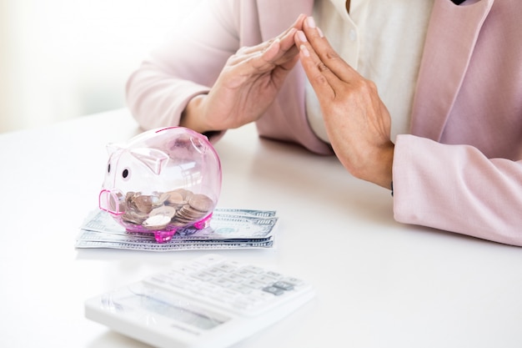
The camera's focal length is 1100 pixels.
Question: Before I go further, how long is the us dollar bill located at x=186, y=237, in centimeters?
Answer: About 15.9 centimeters, I think.

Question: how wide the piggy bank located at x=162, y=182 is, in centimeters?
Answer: I'd say 8.1 centimeters.

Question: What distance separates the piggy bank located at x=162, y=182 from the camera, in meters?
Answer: It's about 0.860 meters away.

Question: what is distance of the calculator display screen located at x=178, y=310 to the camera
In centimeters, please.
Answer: About 73.1 centimeters from the camera.

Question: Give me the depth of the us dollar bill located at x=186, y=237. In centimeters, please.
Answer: 87.7 centimeters from the camera.

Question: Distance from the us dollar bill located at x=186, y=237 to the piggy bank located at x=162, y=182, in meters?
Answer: About 0.051 meters, straight-line.

